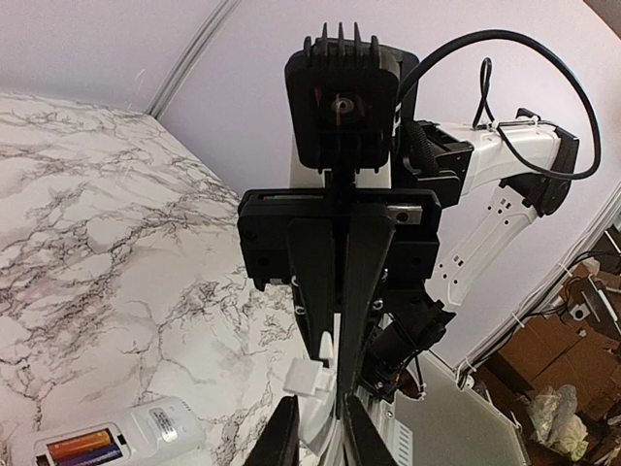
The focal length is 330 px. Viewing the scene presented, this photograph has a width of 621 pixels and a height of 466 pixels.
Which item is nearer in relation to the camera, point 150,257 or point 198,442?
point 198,442

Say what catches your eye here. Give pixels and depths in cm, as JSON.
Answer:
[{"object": "remote control", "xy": [160, 427], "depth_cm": 18.3}, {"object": "marble table", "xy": [97, 243], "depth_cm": 30.2}]

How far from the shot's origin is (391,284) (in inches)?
6.66

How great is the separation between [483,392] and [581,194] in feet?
1.744

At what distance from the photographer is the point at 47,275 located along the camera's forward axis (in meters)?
0.223

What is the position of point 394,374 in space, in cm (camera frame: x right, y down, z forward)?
(12.1, 20.9, 47.2)

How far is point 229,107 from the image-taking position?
2.389 ft

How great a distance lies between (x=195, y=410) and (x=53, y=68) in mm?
636

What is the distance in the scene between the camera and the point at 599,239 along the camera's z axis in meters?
0.561

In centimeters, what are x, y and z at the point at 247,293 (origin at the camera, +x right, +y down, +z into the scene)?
(-9.3, 7.3, 43.3)

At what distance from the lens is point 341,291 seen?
12.7cm

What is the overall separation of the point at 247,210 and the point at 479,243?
0.366 m

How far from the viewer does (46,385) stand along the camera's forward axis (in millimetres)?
159

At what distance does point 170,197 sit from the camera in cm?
48.7

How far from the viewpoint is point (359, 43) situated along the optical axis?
87 mm

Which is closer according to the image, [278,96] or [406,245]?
[406,245]

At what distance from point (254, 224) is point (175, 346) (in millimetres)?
197

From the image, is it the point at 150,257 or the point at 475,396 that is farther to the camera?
the point at 475,396
